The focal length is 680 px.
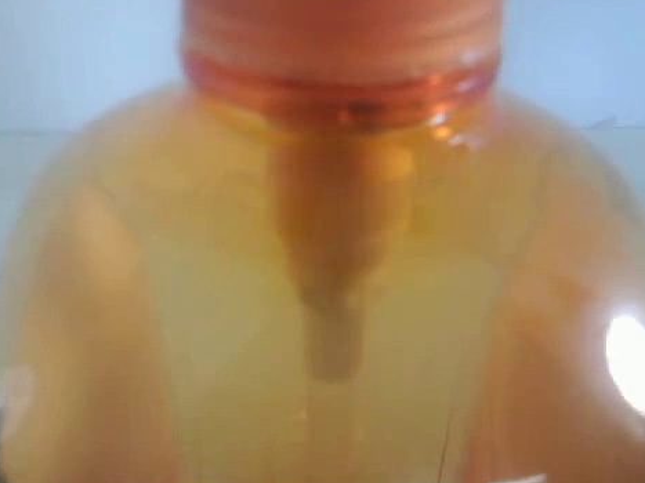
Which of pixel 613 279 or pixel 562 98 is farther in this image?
pixel 562 98

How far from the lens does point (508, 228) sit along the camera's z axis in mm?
452

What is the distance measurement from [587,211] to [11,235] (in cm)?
38.4

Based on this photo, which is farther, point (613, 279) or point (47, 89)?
point (47, 89)

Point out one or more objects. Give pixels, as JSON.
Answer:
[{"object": "bottle", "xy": [326, 337]}]

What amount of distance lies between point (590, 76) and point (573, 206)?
0.447 feet

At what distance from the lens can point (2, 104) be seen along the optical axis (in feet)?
1.824

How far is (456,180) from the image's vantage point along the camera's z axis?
50.5 cm

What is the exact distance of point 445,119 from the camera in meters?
0.560

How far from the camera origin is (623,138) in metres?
0.581

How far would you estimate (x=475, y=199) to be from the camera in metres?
0.483

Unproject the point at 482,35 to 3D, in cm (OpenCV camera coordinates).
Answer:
(12.5, -16.2, 53.0)

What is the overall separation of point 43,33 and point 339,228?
0.283m

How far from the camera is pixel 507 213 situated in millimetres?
468

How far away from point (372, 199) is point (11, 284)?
0.767 ft

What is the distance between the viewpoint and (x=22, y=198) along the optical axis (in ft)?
1.553

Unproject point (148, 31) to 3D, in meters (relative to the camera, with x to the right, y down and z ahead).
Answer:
(-0.135, -0.163, 0.524)
